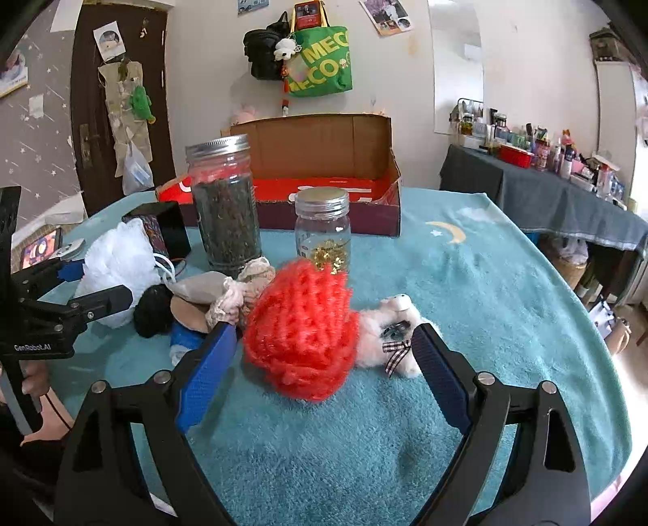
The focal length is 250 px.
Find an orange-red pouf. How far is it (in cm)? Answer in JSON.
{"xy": [302, 325], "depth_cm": 10.6}
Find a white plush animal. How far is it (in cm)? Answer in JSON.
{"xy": [395, 309], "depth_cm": 16.4}
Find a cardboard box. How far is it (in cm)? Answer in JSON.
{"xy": [302, 150], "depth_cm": 49.9}
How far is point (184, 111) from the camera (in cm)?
133.0
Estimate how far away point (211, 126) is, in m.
1.370
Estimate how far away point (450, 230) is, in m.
0.302
